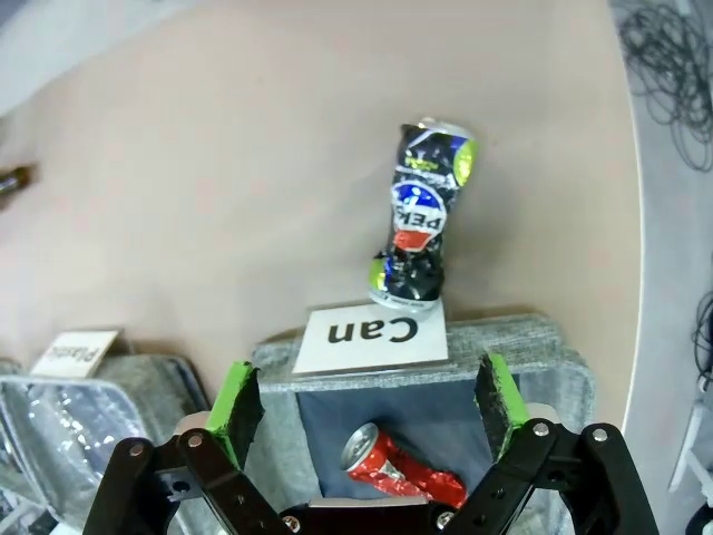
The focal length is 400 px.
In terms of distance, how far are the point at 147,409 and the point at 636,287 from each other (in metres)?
0.444

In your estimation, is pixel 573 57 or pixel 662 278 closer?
pixel 573 57

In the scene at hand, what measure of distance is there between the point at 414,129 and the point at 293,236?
0.454 ft

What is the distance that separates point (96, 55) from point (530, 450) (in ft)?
1.585

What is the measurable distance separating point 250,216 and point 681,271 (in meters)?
1.338

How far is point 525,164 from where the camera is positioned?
0.294 meters

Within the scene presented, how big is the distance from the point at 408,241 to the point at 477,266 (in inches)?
3.02

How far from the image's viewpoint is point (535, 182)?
296 mm

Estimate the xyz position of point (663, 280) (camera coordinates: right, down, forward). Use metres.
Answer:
(0.985, 0.015, 1.044)

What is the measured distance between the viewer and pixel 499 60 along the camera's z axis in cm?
27.7

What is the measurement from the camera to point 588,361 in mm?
326

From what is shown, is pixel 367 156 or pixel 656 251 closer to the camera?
pixel 367 156

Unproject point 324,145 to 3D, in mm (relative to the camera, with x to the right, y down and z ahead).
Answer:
(-26, -105, 315)

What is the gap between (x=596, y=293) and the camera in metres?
0.310

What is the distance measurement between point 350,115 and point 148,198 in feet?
0.680

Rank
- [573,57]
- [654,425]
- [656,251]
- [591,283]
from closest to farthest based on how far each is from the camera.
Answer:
[573,57], [591,283], [656,251], [654,425]

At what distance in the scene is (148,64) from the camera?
0.318 m

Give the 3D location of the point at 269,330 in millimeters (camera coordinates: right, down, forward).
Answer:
(-80, 50, 363)

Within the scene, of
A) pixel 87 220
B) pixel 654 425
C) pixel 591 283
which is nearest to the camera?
pixel 591 283

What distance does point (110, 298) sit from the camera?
38.6 centimetres

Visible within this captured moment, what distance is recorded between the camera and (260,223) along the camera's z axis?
13.38 inches

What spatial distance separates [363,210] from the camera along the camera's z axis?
12.74 inches

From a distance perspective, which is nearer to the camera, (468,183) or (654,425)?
(468,183)
